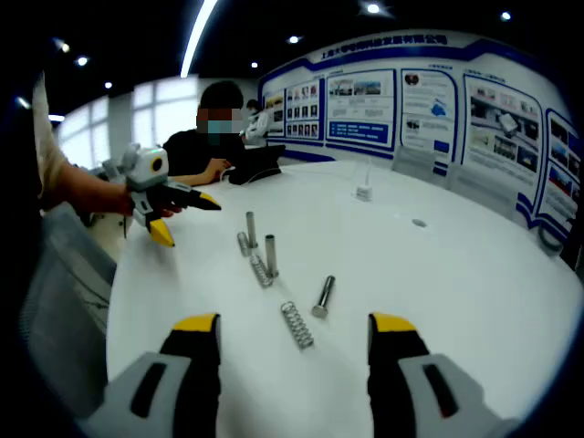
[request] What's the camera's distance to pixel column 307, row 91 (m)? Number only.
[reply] 2.68
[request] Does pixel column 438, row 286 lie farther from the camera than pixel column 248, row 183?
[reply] nope
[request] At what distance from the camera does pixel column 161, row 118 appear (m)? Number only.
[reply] 2.93
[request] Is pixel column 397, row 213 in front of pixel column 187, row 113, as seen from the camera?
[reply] yep
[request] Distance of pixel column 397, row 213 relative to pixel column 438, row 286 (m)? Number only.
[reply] 0.25
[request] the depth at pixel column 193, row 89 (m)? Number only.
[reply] 3.05
